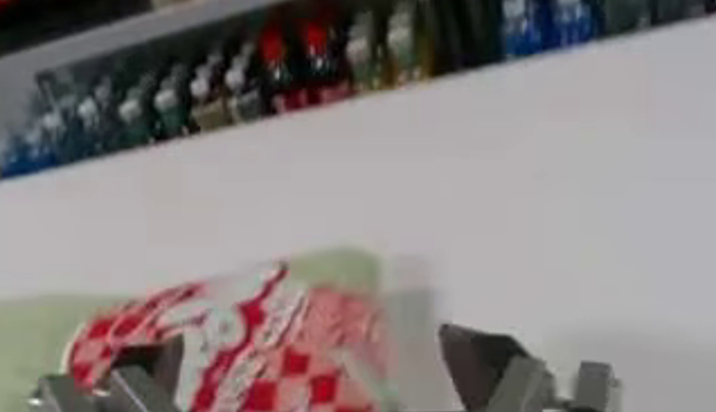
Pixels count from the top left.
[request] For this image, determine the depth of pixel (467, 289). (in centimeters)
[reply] The camera is 30.7 centimeters from pixel (467, 289).
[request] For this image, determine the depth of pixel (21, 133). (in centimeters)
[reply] The camera is 139.6 centimeters from pixel (21, 133).
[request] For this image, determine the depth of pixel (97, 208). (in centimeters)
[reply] The camera is 47.3 centimeters from pixel (97, 208).
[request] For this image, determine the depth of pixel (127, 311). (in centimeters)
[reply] The camera is 36.6 centimeters from pixel (127, 311).
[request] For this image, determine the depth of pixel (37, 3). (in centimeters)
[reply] The camera is 122.4 centimeters from pixel (37, 3).
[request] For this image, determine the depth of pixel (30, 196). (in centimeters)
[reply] The camera is 52.1 centimeters from pixel (30, 196).
